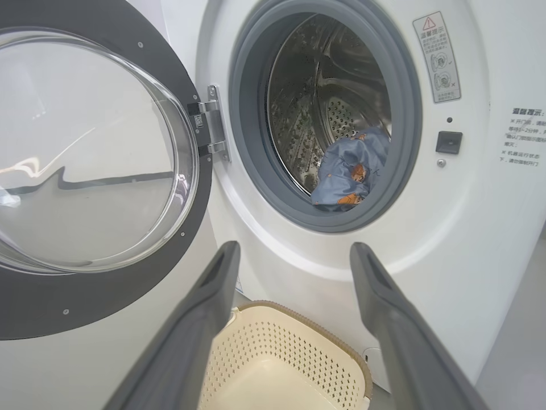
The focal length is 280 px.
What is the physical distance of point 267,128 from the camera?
1.873 ft

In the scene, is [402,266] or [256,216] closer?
[402,266]

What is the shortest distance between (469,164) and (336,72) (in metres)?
0.548

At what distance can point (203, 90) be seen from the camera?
54.1cm

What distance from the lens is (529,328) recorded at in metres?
0.561

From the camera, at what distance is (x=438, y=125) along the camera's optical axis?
284mm

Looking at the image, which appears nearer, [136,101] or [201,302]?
[201,302]

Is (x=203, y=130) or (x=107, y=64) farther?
(x=203, y=130)

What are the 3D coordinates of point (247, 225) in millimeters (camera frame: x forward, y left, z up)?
(581, 54, -43)

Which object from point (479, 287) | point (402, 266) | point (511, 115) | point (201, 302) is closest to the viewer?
point (201, 302)

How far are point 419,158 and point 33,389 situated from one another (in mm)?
837

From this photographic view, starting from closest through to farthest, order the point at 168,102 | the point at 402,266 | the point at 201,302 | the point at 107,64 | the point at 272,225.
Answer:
the point at 201,302
the point at 402,266
the point at 107,64
the point at 168,102
the point at 272,225

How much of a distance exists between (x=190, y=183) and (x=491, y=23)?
46.4 centimetres

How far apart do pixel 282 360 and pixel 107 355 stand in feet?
1.345

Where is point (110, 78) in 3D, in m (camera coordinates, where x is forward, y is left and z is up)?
(0.422, 0.234, 0.181)

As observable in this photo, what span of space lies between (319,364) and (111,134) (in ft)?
1.714

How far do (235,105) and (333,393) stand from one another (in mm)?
544

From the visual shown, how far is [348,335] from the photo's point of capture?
47.6cm

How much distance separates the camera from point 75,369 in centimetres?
59.5

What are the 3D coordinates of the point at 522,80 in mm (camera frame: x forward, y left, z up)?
(213, -197, 99)

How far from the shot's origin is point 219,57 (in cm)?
48.5

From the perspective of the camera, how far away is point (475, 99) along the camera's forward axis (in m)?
0.251

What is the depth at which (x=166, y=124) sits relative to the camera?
490 millimetres
